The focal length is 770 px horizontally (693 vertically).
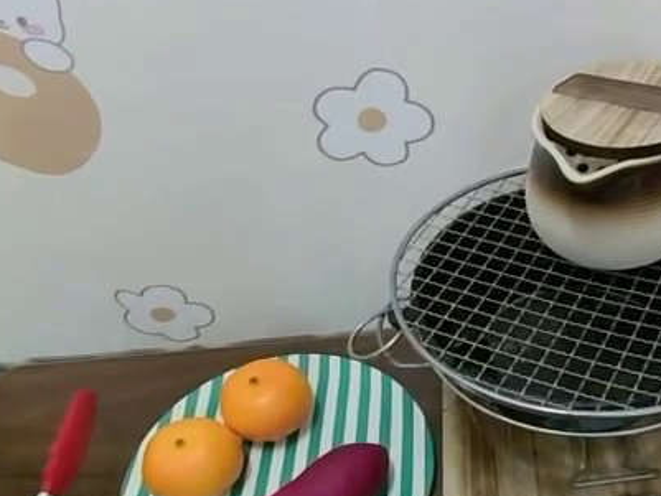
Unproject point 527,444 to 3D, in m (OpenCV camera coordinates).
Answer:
(0.150, 0.167, 0.567)

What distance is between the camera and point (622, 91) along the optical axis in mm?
437

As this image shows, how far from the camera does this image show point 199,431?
60.4 centimetres

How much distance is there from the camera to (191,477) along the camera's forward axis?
60.0 centimetres

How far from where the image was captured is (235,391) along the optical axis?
0.633 meters

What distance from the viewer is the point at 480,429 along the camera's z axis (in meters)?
0.584

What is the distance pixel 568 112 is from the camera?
0.451m

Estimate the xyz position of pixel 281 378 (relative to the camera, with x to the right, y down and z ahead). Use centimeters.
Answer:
(-3.9, 11.9, 63.7)

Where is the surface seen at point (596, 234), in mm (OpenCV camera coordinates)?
(164, -9, 458)

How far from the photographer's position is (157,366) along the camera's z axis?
72.2 centimetres

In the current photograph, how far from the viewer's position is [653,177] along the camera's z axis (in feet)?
1.456

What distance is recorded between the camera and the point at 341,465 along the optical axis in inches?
22.24
